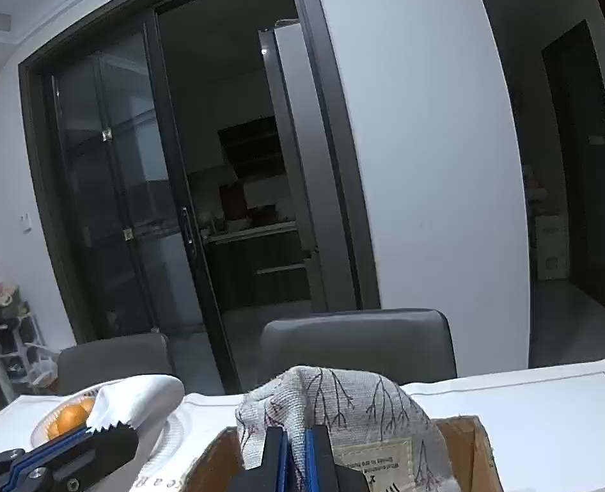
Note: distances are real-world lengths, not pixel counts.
(1) How far is pixel column 368, row 368 from pixel column 136, row 64?
Solution: roughly 1.66 m
(2) So is pixel column 232, row 336 further from the camera than 1.3 m, would you say? Write 1 for yes and 0 for no.
Solution: 1
(3) Is pixel column 398, row 338 more than 1 m from where the picture was taken? Write 1 for yes and 0 for no.
Solution: 0
